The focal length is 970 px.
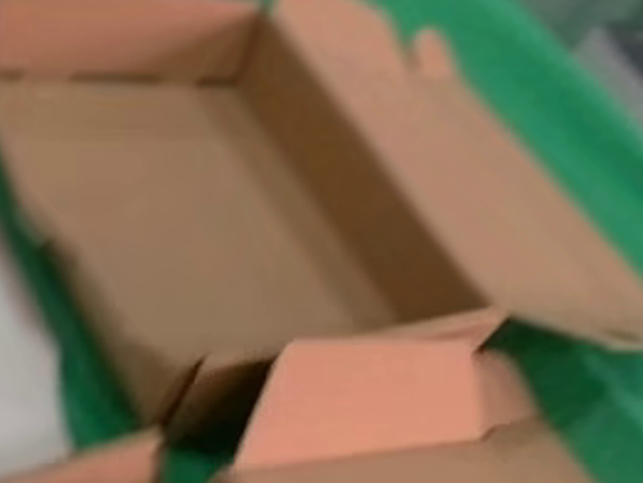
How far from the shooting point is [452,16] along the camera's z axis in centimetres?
84.0

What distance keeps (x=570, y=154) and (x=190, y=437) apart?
46.6 cm

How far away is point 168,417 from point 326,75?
267mm

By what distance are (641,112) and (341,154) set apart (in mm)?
2006

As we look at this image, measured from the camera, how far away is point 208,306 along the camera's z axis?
0.455 meters

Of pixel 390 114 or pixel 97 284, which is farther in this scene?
pixel 390 114

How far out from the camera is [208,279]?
1.538 feet

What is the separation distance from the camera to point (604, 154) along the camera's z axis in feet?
2.549

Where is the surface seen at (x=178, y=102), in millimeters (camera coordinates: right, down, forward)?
(-84, -81, 561)

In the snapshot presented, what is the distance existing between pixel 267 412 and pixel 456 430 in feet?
0.424

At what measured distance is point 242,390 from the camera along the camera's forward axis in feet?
1.251

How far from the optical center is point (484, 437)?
476 mm

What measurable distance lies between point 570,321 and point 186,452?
0.231 m

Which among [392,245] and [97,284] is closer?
[97,284]

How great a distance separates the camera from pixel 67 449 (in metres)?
0.370

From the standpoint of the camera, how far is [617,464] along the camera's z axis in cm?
50.6

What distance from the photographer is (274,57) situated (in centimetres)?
57.5

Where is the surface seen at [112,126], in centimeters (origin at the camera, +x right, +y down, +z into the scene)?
(-11.3, -6.2, 51.4)

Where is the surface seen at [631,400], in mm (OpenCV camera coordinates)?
(164, 85, 535)

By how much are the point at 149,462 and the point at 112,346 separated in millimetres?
64
